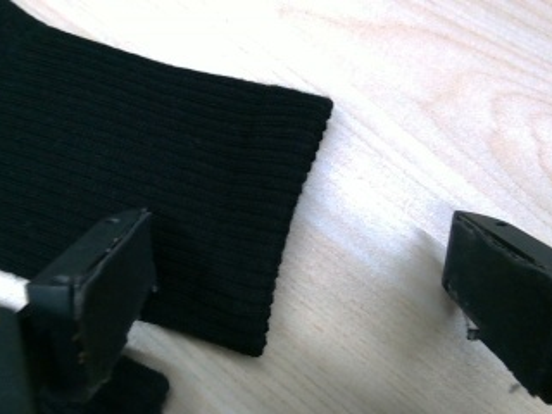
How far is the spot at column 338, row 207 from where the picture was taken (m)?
0.110
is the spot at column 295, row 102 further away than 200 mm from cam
no
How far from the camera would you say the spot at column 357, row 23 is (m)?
0.126
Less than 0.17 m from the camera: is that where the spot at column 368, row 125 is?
yes
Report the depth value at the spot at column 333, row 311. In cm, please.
10.3
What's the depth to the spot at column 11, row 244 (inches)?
4.1
